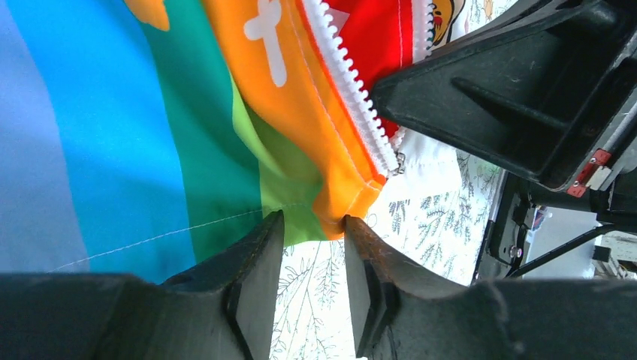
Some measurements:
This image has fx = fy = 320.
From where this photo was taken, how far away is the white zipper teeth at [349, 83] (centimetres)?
It's 11.0 cm away.
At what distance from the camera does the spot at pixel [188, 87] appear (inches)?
Maybe 4.4 in.
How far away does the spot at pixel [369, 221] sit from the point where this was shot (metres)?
0.208 m or so.
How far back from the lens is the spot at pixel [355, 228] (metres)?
Approximately 0.122 m.
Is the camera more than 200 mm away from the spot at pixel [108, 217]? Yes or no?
No
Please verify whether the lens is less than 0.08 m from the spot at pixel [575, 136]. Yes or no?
No
